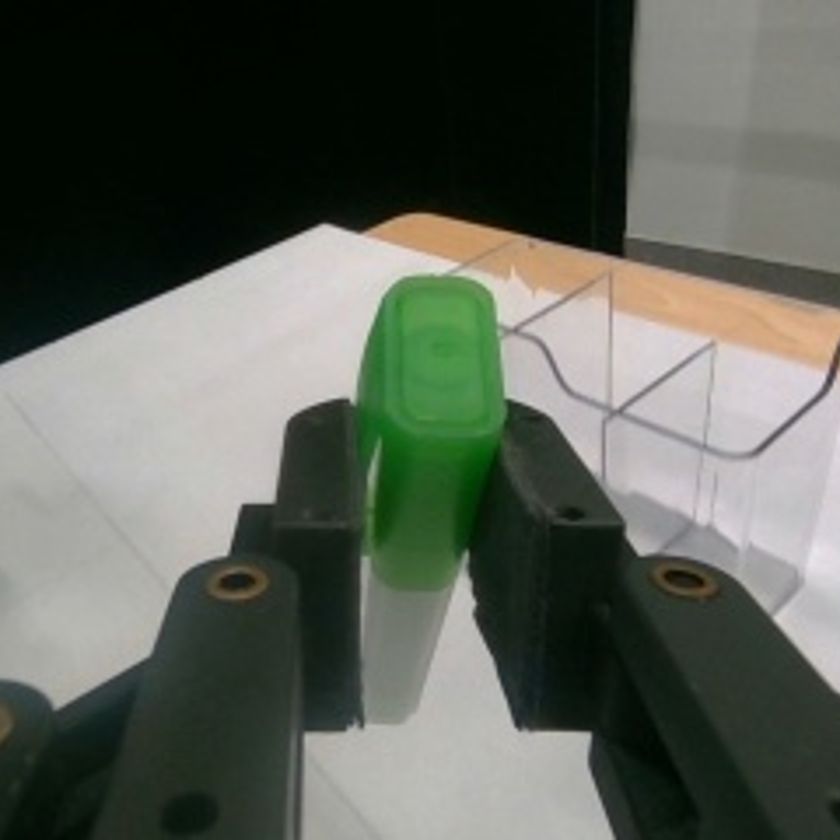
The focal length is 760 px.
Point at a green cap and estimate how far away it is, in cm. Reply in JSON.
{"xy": [432, 393], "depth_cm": 9.1}
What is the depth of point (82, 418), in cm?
44.4
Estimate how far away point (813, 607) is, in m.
0.248
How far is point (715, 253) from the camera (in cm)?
174.0
